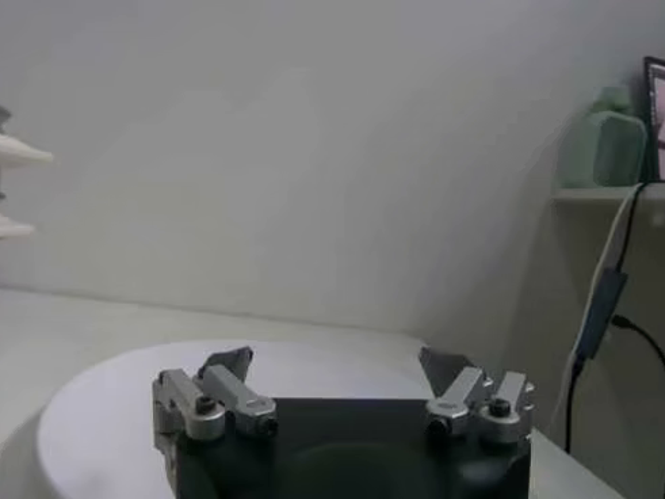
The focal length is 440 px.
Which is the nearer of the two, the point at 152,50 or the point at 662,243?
the point at 152,50

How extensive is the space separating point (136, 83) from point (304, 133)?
0.821 feet

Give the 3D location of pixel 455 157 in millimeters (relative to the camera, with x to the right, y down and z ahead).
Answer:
(204, -152, 747)

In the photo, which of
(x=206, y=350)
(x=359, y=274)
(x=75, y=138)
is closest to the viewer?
(x=206, y=350)

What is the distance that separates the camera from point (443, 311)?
0.778 m

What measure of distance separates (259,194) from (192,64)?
20.8cm

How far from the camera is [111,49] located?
0.605m

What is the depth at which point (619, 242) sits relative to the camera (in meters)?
0.808

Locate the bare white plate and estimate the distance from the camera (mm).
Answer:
[286,373], 470 mm

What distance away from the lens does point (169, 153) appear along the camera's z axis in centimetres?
64.0

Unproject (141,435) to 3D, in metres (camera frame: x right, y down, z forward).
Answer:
(-0.136, 0.132, 0.307)

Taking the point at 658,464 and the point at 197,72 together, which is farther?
the point at 658,464

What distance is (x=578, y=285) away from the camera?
0.835 meters

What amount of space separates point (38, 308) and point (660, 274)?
105.6cm

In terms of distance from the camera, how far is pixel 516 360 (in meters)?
0.825

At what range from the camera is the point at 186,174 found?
0.649 m

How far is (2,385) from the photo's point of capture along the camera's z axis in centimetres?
35.4

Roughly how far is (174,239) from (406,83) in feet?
1.436
